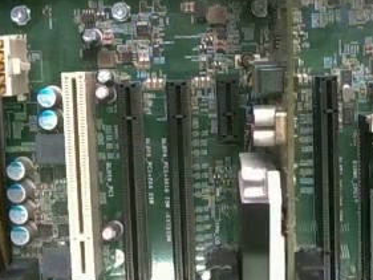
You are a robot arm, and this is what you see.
Input: How far from the surface at 173,102 is the surface at 117,187?
1: 3.1 inches 2: 1.7 inches
Output: 2
Input: What distance is there between the surface at 44,2 and the surface at 95,178?
1: 3.0 inches 2: 6.2 inches
Output: 1
Input: Could you tell me how far apart the surface at 306,2 and the surface at 312,242 really are?
1: 2.0 inches 2: 4.1 inches 3: 1.0 inches
Output: 2
Input: what depth is the surface at 173,102 at
1: 4.4 inches 2: 2.3 inches 3: 8.6 inches 4: 1.2 inches
Output: 3
